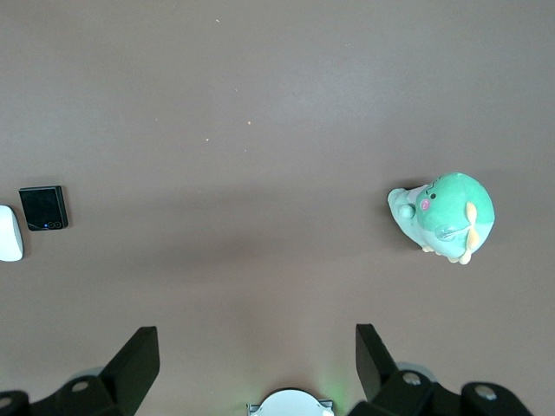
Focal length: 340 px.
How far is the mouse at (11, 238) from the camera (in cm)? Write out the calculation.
True span ≈ 10.4 cm
Endpoints: (11, 210), (11, 261)
Span in pixels = 261 - 210 = 51 px
Distance from the camera = focal length * true span / span in pixels = 340 * 10.4 / 51 = 69.3 cm
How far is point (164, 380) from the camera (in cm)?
72.9
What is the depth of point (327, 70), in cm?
58.2
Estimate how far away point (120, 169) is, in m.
0.629
